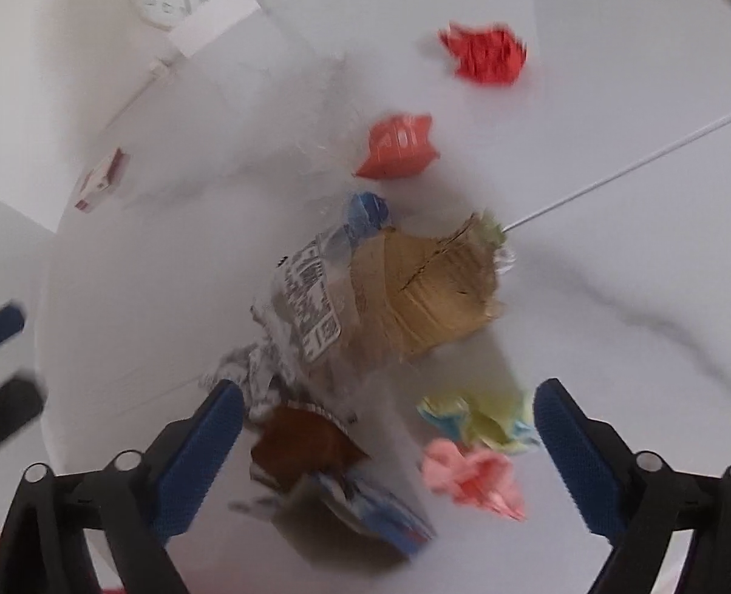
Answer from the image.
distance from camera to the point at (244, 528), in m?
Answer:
0.21 m.
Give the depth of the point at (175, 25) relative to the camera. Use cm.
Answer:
56 cm.
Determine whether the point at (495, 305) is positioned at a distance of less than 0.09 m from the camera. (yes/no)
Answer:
No.
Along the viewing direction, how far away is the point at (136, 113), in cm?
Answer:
63 cm.
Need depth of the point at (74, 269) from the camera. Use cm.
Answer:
48 cm.
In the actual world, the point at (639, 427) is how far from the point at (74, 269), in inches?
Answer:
28 in.
